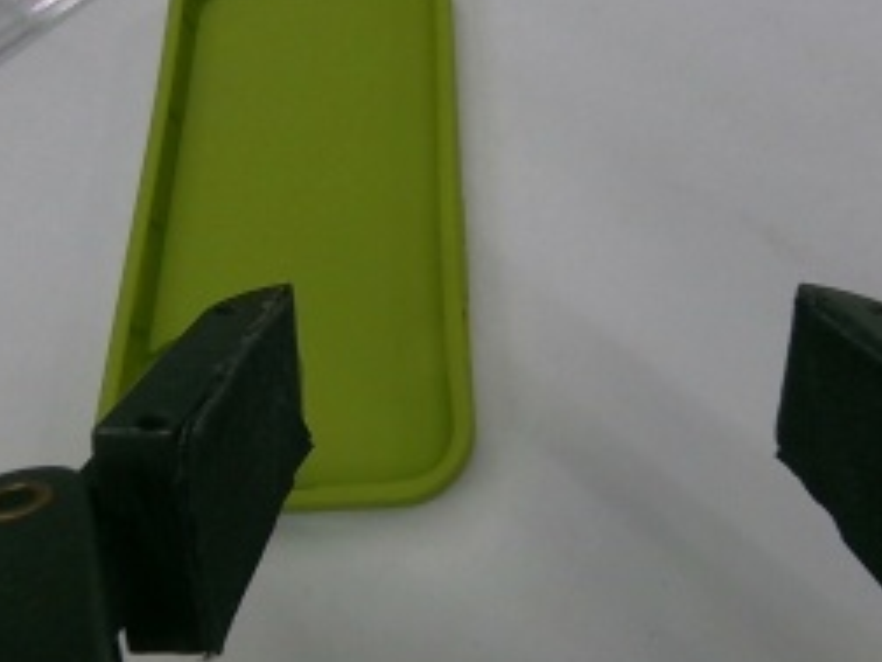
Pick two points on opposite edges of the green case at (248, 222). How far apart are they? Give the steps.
Actual span ≈ 7.7 cm
Endpoints: (134, 222), (460, 222)
Span in the image = 460 − 134 = 326 px
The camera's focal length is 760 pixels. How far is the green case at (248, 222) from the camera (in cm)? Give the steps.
Depth = focal length × actual span / span in the image = 760 × 7.7 / 326 = 18.0 cm
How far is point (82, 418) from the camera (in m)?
0.17
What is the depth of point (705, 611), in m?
0.14
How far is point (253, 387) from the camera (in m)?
0.08
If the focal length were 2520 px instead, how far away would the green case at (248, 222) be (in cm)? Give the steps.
Depth = focal length × actual span / span in the image = 2520 × 7.7 / 326 = 59.5 cm
